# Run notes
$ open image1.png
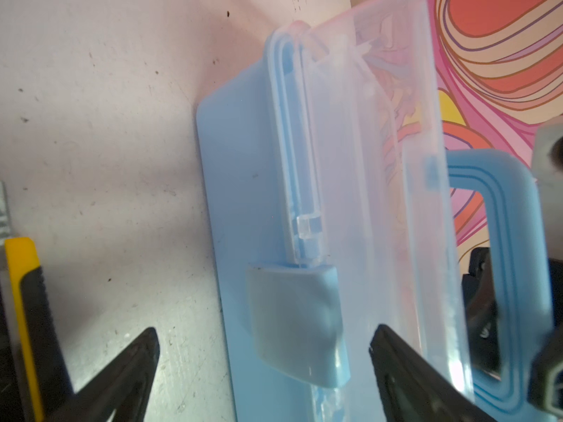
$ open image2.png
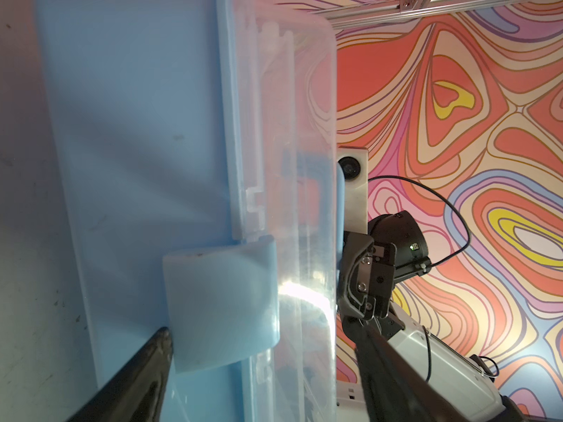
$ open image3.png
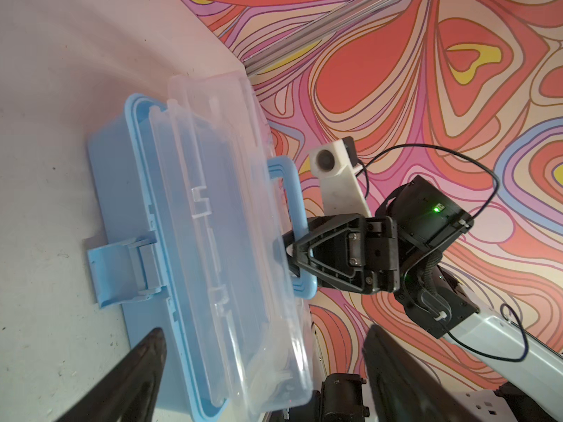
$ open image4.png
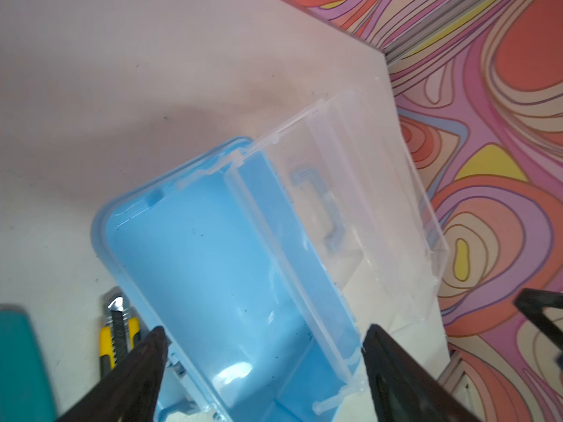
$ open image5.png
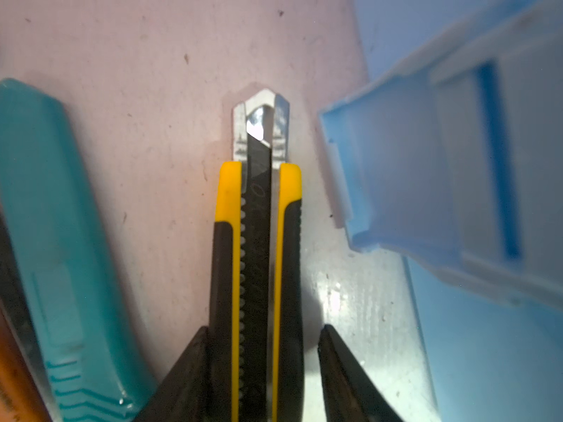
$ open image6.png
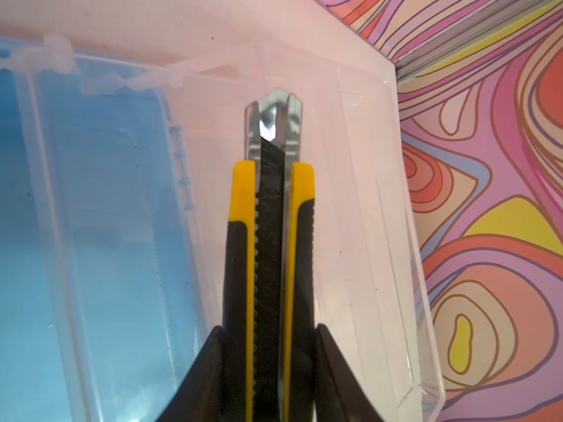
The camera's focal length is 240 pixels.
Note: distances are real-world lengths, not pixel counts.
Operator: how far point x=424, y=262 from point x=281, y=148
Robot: Somewhere around 52.0 centimeters.
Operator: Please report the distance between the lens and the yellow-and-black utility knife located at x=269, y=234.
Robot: Approximately 8.3 centimeters.
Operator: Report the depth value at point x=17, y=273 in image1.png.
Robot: It's 7.9 centimeters away.
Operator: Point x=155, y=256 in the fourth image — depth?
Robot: Depth: 21.8 centimeters.
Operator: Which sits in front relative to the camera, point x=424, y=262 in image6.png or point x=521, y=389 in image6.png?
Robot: Point x=521, y=389 in image6.png is closer to the camera.
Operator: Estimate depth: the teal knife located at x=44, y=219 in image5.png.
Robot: Around 7.3 centimeters.
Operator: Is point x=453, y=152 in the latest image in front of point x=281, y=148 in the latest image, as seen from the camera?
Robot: Nope.
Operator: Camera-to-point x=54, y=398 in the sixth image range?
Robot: Maybe 14.1 centimeters.
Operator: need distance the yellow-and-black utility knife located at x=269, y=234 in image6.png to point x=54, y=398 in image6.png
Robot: Around 18.4 centimeters.
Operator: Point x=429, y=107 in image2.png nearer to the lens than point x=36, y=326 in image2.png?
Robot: Nope.
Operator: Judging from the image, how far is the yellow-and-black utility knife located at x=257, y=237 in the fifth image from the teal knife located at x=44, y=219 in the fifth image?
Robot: roughly 7.1 centimeters
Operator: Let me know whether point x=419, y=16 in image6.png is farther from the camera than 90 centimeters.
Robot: Nope.
